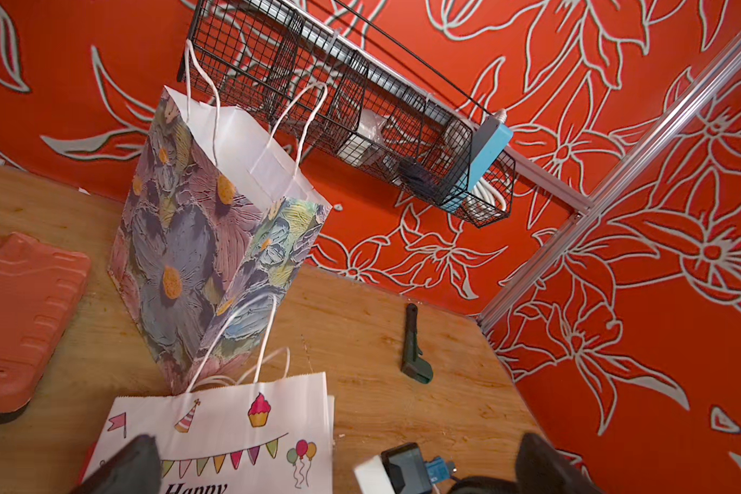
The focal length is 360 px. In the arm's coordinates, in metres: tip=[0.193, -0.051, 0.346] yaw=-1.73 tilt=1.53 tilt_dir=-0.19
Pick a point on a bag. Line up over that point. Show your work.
Bag: pixel (226, 213)
Going straight down, the gripper lands: below the image
Gap right in the image ≈ -0.062 m
Gap up in the image ≈ 0.252 m
Image right, in the arm's axes = (cos(yaw), sin(yaw)) = (cos(-1.73), sin(-1.73)) = (-0.159, -0.987)
Image up, in the arm's axes = (-sin(yaw), cos(yaw)) = (0.987, -0.159)
Move = gap right * image right + gap up * image up = -0.062 * (-0.159, -0.987) + 0.252 * (0.987, -0.159) = (0.259, 0.021) m
New position = tip + move = (0.193, -0.051) + (0.259, 0.021) = (0.452, -0.030) m
Distance to move = sqrt(0.259^2 + 0.021^2) = 0.260 m
Already lined up (within 0.02 m)? 0.260 >= 0.02, so no
